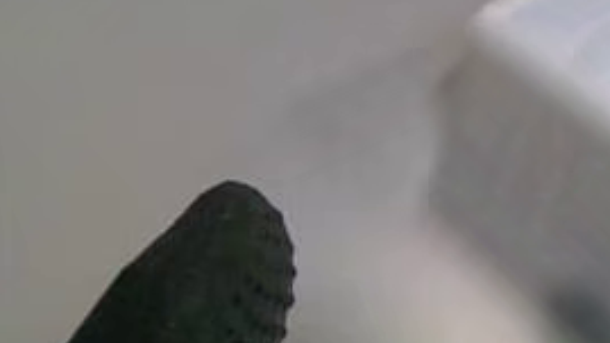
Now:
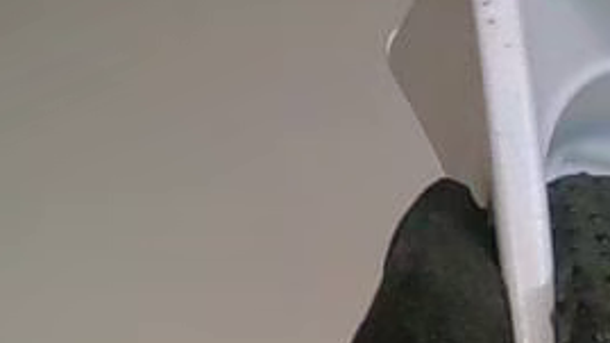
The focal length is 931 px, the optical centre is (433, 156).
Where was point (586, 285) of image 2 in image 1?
on the gripper
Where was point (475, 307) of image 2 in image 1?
on the gripper
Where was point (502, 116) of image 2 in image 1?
moved
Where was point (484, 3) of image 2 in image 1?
moved
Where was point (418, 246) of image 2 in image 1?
on the gripper
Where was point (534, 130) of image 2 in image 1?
moved
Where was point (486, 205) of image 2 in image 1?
on the gripper
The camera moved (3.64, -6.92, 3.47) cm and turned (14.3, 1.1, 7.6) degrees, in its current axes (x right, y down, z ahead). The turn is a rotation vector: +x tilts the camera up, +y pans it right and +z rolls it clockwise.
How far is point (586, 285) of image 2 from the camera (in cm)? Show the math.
Match in image 1: it moves with the camera, so can't triangulate
Estimated depth ≈ 7.2 cm
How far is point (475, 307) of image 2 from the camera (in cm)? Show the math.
Match in image 1: it moves with the camera, so can't triangulate
Estimated depth ≈ 7.1 cm
